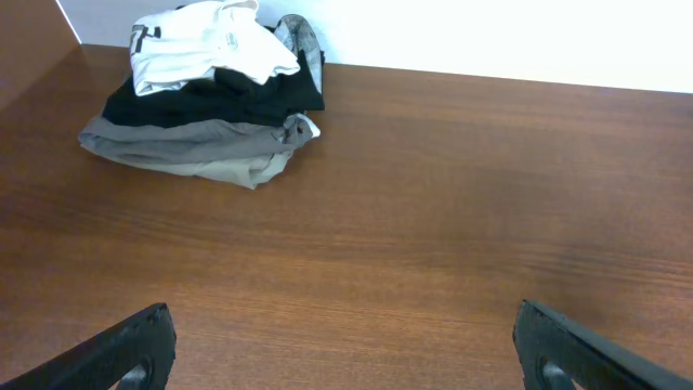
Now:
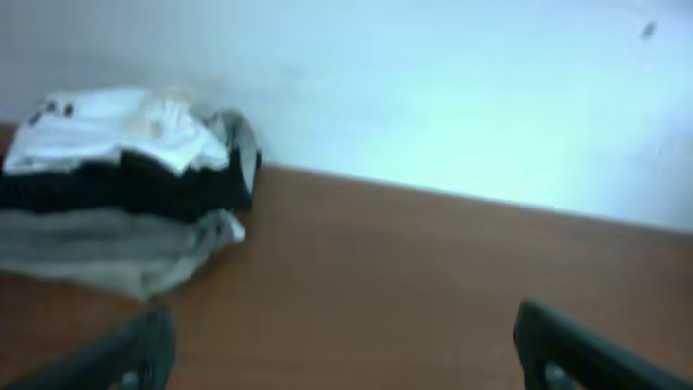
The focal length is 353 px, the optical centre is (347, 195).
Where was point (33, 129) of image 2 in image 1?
[141, 55]
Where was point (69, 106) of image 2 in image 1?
[157, 29]
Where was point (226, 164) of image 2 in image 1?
[297, 69]
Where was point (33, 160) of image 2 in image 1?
[152, 85]
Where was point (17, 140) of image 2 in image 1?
[135, 67]
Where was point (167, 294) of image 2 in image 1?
[267, 183]
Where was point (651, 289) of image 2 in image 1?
out of view
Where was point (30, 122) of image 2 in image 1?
[137, 49]
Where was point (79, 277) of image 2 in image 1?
[205, 173]
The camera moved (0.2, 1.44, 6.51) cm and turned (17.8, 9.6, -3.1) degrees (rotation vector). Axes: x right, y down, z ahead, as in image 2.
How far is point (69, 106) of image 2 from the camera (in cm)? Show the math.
In image 1: (157, 29)
Lens distortion: small
Corrected for the turn = (157, 29) rotated by (-17.8, -9.6, 3.1) degrees = (104, 128)
Shift in x = 104 − 69 = 35 px
Pixels from centre = 104 − 347 = -243 px
Depth = (focal length × move right − pixels from centre × move ahead) / shift = (353 × 0.2 − (-243) × 6.51) / 35 = (70.6 − (-1581.93)) / 35 = 1652.53 / 35 = 47.2 cm
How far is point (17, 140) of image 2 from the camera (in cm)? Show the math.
In image 1: (135, 67)
Lens distortion: small
Corrected for the turn = (135, 67) rotated by (-17.8, -9.6, 3.1) degrees = (69, 161)
Shift in x = 69 − 17 = 52 px
Pixels from centre = 69 − 347 = -278 px
Depth = (focal length × move right − pixels from centre × move ahead) / shift = (353 × 0.2 − (-278) × 6.51) / 52 = (70.6 − (-1809.78)) / 52 = 1880.38 / 52 = 36.2 cm
